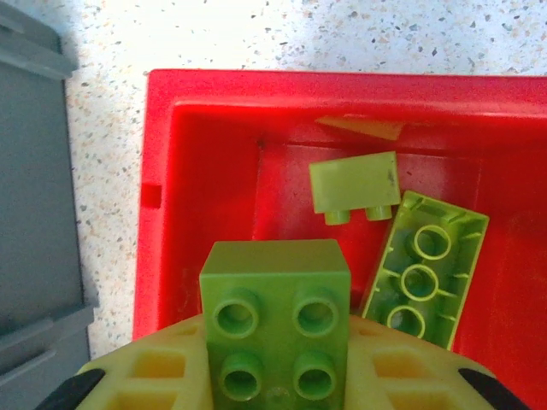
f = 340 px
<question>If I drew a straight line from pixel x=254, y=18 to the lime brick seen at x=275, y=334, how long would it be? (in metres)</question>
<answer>Close to 0.150 m.</answer>
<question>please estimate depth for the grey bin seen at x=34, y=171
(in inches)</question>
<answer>Roughly 6.6 in.</answer>
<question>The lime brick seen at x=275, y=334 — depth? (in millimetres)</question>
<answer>70 mm.</answer>
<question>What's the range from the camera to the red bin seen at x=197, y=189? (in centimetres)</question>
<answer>About 10.5 cm.</answer>
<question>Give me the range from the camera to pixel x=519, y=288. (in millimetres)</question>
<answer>101 mm, roughly.</answer>
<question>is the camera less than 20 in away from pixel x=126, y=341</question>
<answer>Yes.</answer>
